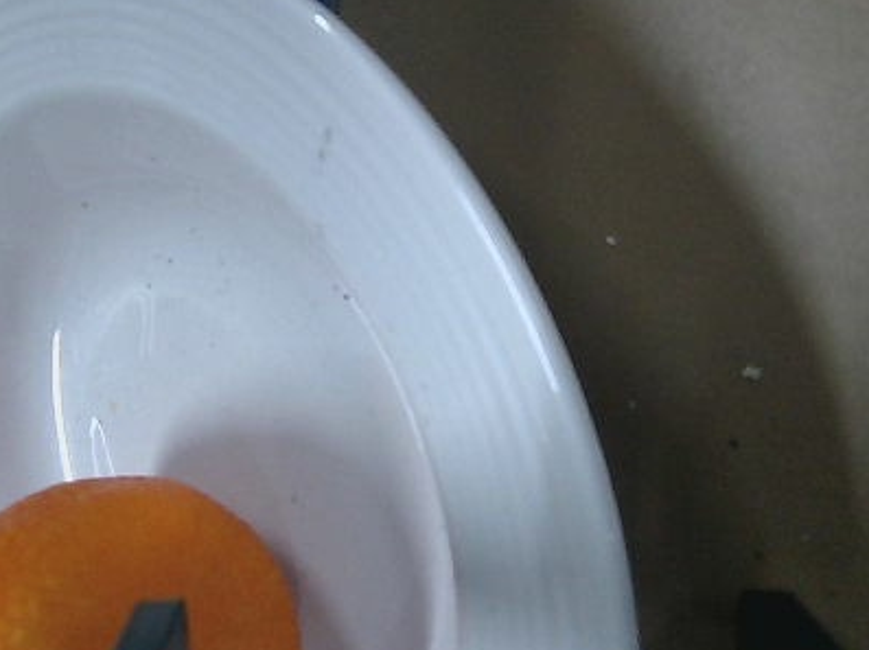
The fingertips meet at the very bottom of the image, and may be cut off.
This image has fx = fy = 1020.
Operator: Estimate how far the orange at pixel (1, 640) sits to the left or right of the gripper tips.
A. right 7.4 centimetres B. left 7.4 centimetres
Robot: B
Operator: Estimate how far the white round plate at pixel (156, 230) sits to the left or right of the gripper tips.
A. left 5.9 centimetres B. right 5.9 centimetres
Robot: A
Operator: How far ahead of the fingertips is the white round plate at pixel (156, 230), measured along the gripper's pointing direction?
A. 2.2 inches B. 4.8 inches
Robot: A
